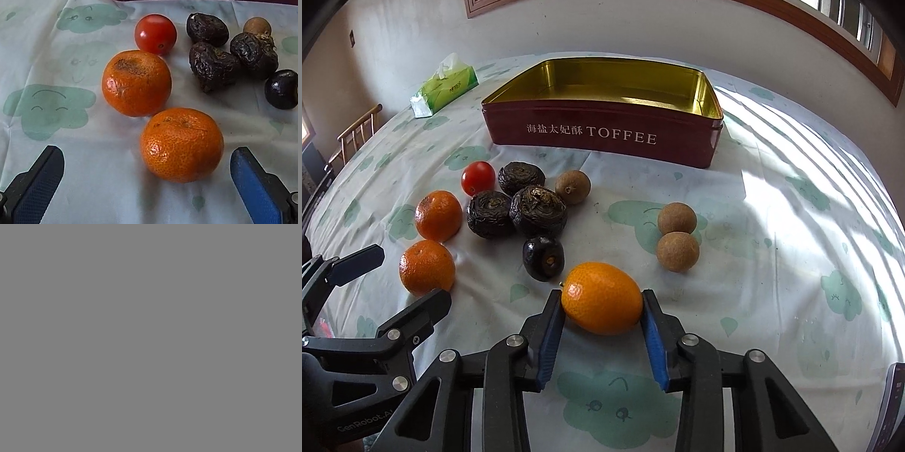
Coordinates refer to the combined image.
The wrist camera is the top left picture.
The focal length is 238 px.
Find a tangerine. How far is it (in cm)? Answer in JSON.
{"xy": [181, 144], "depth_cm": 10.5}
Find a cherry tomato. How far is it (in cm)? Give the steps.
Location: (155, 34)
Edge pixels: (135, 27), (176, 40)
Span in pixels = sqrt((176 - 135)**2 + (40 - 27)**2) = 43 px
True span ~ 3.1 cm
Depth = focal length * true span / span in pixels = 238 * 3.1 / 43 = 17.2 cm
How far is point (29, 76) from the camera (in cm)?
17.0
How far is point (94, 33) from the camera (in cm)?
19.6
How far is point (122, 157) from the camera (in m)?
0.133
